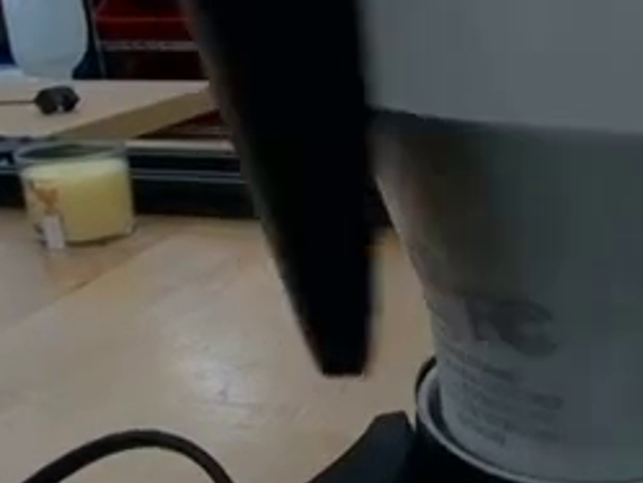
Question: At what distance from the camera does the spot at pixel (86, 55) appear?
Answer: 247 cm

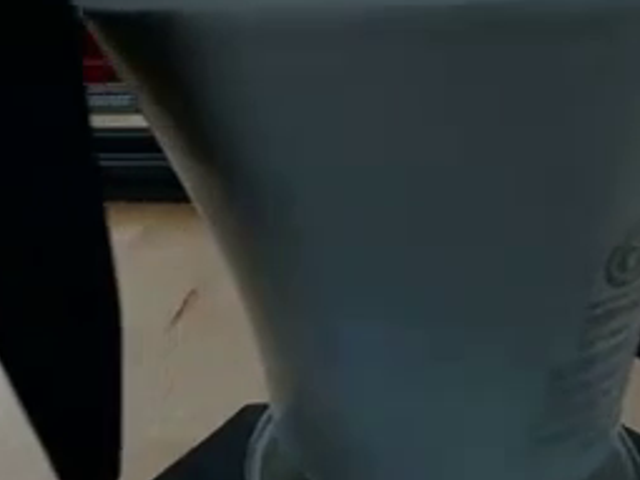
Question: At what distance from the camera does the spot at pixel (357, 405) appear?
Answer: 6 cm

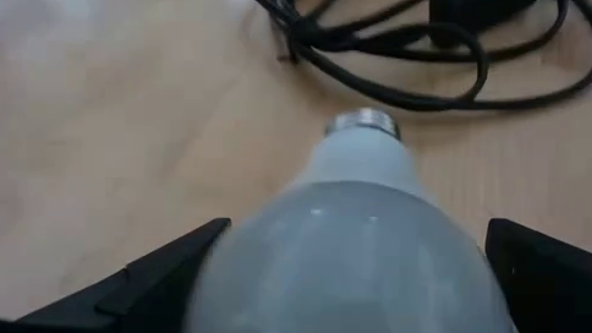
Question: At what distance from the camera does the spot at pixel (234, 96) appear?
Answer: 17 cm

